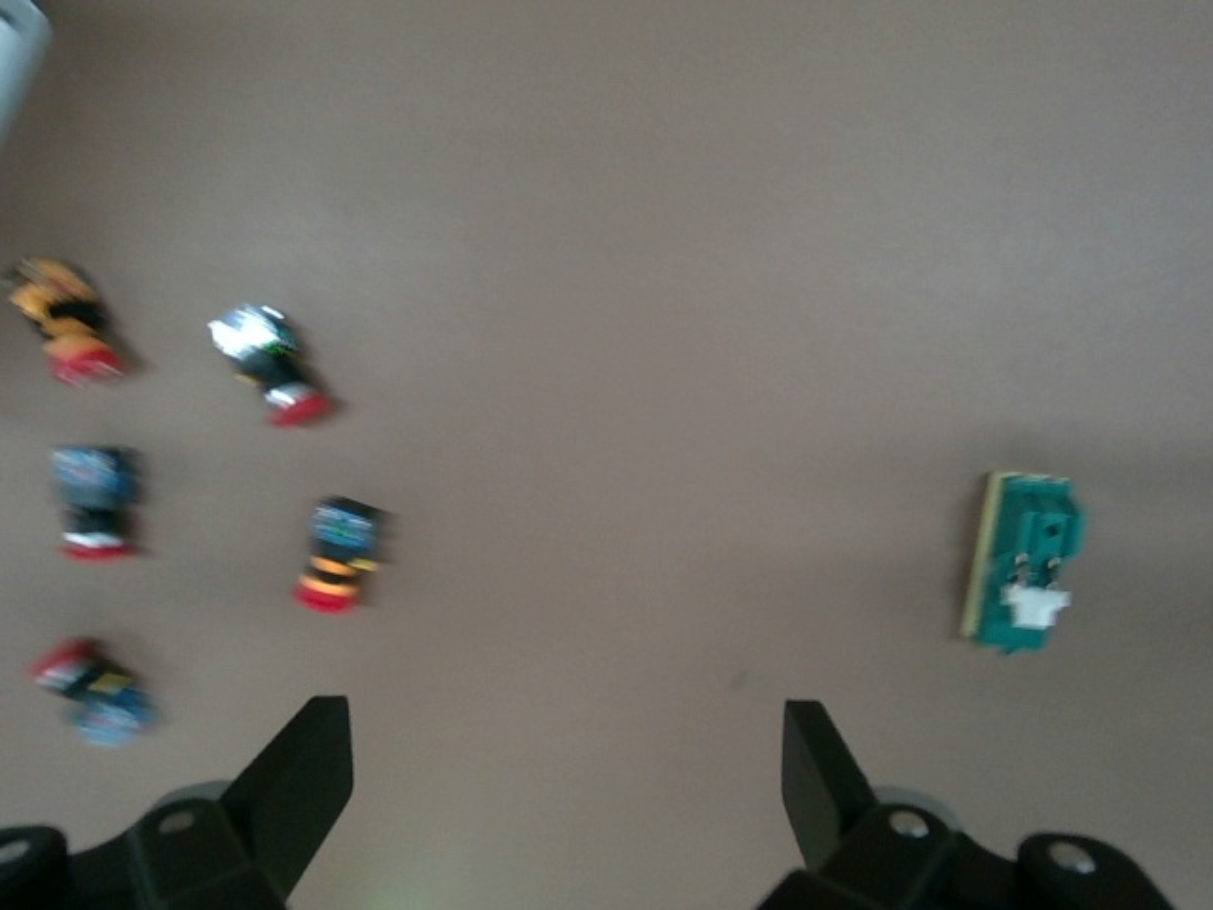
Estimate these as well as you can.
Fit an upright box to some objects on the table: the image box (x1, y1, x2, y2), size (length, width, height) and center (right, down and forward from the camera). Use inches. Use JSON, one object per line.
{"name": "small toy figure", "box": [8, 258, 121, 387], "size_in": [3.3, 1.4, 1.3], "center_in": [-14.1, -3.5, 19.3]}
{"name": "small toy figure", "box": [208, 305, 332, 427], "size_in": [3.3, 1.7, 1.1], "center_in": [-8.7, -2.4, 19.5]}
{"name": "small toy figure", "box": [51, 446, 136, 561], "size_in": [3.1, 1.5, 1.1], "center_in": [-13.9, 1.3, 20.1]}
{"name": "small toy figure", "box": [294, 497, 381, 612], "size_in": [3.1, 1.7, 1.2], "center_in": [-7.2, 2.7, 20.2]}
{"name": "small toy figure", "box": [28, 639, 154, 747], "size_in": [3.3, 1.7, 1.0], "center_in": [-14.6, 6.8, 21.0]}

